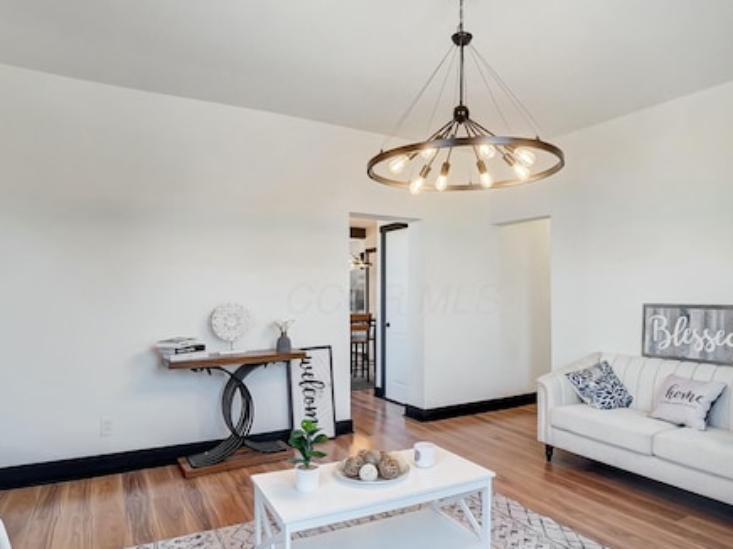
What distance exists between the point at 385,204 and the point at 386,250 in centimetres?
131

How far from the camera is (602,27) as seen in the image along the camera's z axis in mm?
2945

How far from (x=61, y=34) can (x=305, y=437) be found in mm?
2866

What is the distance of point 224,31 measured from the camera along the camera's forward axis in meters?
3.14

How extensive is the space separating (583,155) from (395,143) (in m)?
1.85

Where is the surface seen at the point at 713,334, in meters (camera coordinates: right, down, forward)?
(2.62, 0.45, 3.64)

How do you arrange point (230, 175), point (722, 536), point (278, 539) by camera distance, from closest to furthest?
1. point (278, 539)
2. point (722, 536)
3. point (230, 175)

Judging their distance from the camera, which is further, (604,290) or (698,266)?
(604,290)

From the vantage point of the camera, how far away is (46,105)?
379cm

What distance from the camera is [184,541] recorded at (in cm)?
275

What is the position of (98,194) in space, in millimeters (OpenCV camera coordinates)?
(-1998, -592, 3920)

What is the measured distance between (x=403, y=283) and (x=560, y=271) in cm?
185

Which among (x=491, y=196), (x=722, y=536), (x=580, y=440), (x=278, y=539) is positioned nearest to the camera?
(x=278, y=539)

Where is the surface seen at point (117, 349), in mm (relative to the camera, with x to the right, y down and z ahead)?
(-1888, 577, 3915)

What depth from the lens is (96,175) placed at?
12.9ft

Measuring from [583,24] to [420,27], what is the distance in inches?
37.1

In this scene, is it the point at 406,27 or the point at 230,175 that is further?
the point at 230,175

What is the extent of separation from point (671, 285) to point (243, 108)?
3.86 meters

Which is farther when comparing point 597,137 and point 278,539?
point 597,137

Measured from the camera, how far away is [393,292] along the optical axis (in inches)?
247

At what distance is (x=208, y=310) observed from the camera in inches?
167

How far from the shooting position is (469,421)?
17.2 ft

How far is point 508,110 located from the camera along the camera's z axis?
4292 mm
